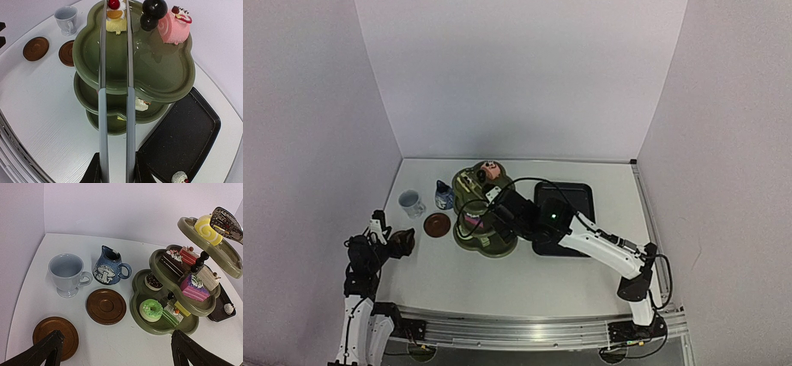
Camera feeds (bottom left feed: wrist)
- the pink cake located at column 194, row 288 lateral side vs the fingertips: right
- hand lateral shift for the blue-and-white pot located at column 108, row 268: 2.7 cm to the left
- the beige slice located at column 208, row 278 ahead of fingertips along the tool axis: 20.0 cm
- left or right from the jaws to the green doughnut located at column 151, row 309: right
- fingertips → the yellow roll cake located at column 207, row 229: 24.2 cm
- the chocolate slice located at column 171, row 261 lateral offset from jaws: 13.1 cm to the right
